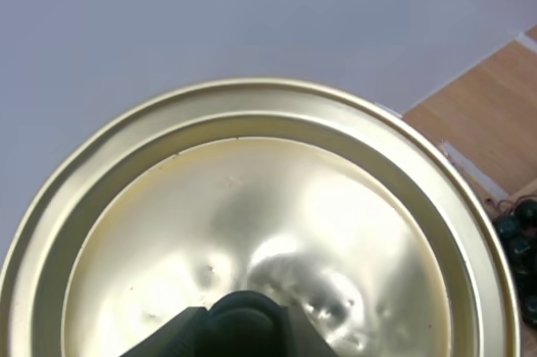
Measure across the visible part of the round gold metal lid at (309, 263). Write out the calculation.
Real size ≈ 16.8 cm
Endpoints: (20, 228), (511, 288)
Size in the image = √((511 - 20)² + (288 - 228)²) = 495 px
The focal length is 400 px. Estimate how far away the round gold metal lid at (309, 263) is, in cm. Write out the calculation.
Distance = focal length · real size / size in the image = 400 · 16.8 / 495 = 13.6 cm
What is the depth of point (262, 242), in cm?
14.5
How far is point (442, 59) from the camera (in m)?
0.411
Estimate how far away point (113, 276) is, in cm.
14.6
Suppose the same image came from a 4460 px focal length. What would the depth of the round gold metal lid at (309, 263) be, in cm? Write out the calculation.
Distance = focal length · real size / size in the image = 4460 · 16.8 / 495 = 151.4 cm
